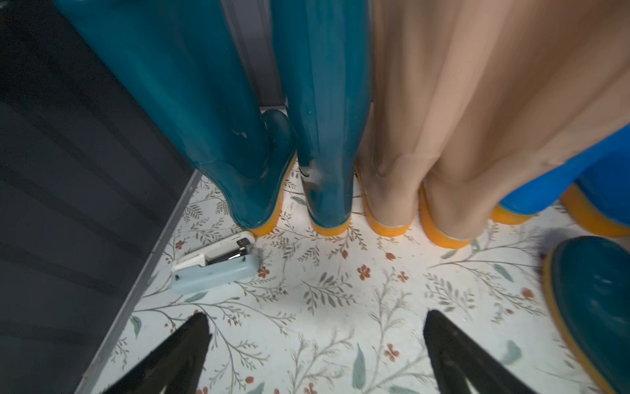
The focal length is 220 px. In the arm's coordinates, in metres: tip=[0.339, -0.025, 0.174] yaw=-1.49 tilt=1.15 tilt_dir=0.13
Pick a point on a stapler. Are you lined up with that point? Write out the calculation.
Stapler: at (213, 264)
Going straight down, the gripper lands at: (335, 358)
Gap right in the image ≈ -0.140 m
Gap up in the image ≈ 0.088 m
Image right, in the arm's axes = (cos(yaw), sin(yaw)) = (cos(-1.49), sin(-1.49)) = (0.081, -0.997)
Image up, in the arm's axes = (-sin(yaw), cos(yaw)) = (0.997, 0.081)
Move = gap right × image right + gap up × image up = -0.140 × (0.081, -0.997) + 0.088 × (0.997, 0.081) = (0.076, 0.147) m
Goal = tip + move = (0.339, -0.025) + (0.076, 0.147) = (0.415, 0.122) m
Length of the move = √(0.076² + 0.147²) = 0.165 m
Lined up (within 0.02 m)? 0.165 ≥ 0.02, so no
